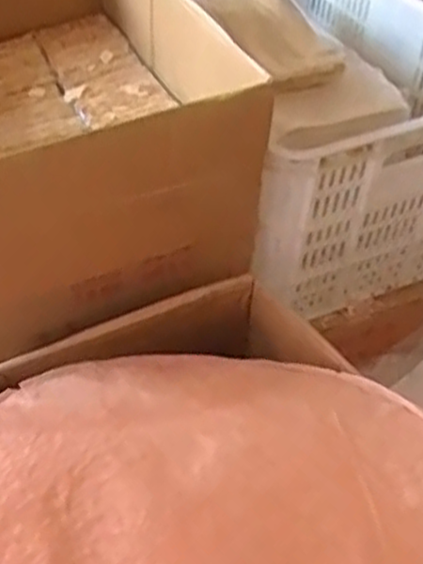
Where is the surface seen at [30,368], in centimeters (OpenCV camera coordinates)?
(-21.4, 10.3, 86.9)

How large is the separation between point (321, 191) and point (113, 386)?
0.410m

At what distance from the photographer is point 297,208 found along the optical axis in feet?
3.451

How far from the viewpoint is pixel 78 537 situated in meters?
0.635

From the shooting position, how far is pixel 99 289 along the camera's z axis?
0.972 metres

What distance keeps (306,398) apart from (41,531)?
314 mm

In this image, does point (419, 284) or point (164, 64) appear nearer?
point (164, 64)

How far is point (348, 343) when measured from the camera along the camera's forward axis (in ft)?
4.148

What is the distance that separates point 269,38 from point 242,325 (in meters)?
0.592

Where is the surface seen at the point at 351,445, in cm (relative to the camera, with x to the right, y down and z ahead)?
(13.7, 16.2, 74.5)

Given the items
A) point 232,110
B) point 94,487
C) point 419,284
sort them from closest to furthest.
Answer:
1. point 94,487
2. point 232,110
3. point 419,284

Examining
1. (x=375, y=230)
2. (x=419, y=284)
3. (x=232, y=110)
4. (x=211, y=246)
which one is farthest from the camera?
(x=419, y=284)

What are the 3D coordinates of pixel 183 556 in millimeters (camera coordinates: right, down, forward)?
(-23, 236, 624)

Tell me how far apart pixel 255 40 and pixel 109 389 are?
81.6 centimetres

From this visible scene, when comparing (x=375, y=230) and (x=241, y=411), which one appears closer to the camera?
(x=241, y=411)

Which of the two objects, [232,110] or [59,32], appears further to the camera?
[59,32]

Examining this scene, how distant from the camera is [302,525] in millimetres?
656

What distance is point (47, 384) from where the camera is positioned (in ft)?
2.684

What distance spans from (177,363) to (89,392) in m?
0.122

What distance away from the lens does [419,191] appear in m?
1.165

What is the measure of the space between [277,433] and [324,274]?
18.55 inches

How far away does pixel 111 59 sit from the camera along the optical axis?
1217mm

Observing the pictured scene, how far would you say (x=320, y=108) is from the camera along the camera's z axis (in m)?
1.239
